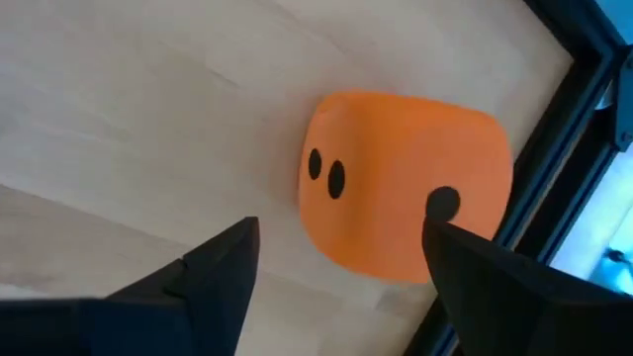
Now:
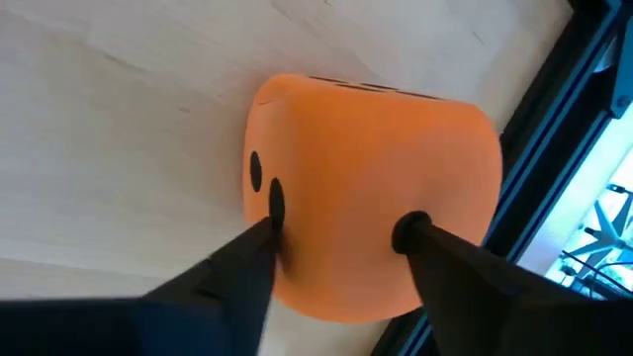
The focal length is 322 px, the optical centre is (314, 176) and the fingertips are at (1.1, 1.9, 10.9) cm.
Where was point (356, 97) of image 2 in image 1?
[403, 102]
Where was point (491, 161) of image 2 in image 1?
[502, 160]
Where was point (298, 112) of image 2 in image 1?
[356, 109]
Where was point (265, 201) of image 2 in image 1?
[321, 180]
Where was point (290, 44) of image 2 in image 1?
[343, 72]
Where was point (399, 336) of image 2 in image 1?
[430, 336]
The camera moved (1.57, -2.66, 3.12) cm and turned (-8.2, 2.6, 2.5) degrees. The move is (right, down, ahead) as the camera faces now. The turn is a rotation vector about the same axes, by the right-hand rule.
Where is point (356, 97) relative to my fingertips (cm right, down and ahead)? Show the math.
Same point in image 1: (403, 102)
Lens distortion: small
With the camera's turn undone = (403, 102) rotated by (8.2, -2.6, -2.5) degrees = (387, 49)
Shift in y = 49 - 97 = -48 px
Pixels from centre = 49 - 176 = -127 px
Depth = (focal length * move down - pixels from centre * move ahead) / shift = (322 * (-2.66) - (-127) * 3.12) / (-48) = (-856.52 - (-396.24)) / (-48) = -460.28 / (-48) = 9.6 cm
Right of the camera = (x - centre x) * depth / focal length = (356 - 314) * 9.6 / 322 = 1.3 cm
Down from the camera = (y - centre y) * depth / focal length = (97 - 176) * 9.6 / 322 = -2.4 cm
From the fingertips = (right, down, depth) - fingertips = (1.3, -2.4, 9.6) - (1.1, 1.9, 10.9) = (0.2, -4.3, -1.3) cm
Between the fingers? no
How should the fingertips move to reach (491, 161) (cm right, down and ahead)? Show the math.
Same point in image 1: (502, 160)
Lens distortion: small
With the camera's turn undone = (502, 160) rotated by (8.2, -2.6, -2.5) degrees = (484, 106)
Shift in y = 106 - 161 = -55 px
Pixels from centre = 106 - 176 = -70 px
Depth = (focal length * move down - pixels from centre * move ahead) / shift = (322 * (-2.66) - (-70) * 3.12) / (-55) = (-856.52 - (-218.4)) / (-55) = -638.12 / (-55) = 11.6 cm
Right of the camera = (x - centre x) * depth / focal length = (491 - 314) * 11.6 / 322 = 6.4 cm
Down from the camera = (y - centre y) * depth / focal length = (161 - 176) * 11.6 / 322 = -0.5 cm
From the fingertips = (right, down, depth) - fingertips = (6.4, -0.5, 11.6) - (1.1, 1.9, 10.9) = (5.3, -2.4, 0.7) cm
Between the fingers? no
